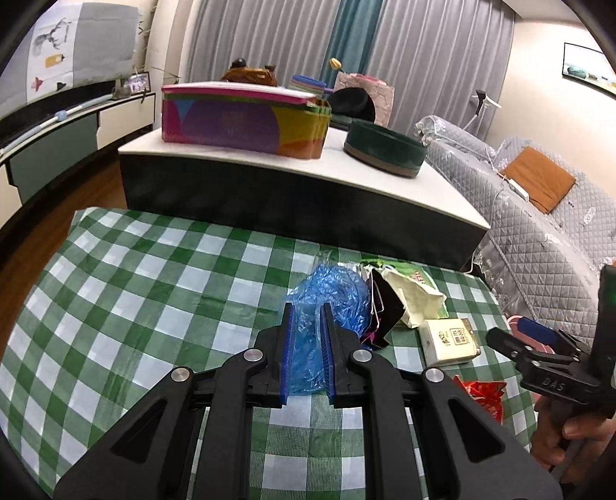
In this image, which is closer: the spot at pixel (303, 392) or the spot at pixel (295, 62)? spot at pixel (303, 392)
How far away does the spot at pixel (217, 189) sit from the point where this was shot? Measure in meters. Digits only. 0.281
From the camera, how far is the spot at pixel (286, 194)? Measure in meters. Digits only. 0.285
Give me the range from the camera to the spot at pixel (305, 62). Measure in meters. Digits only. 1.494
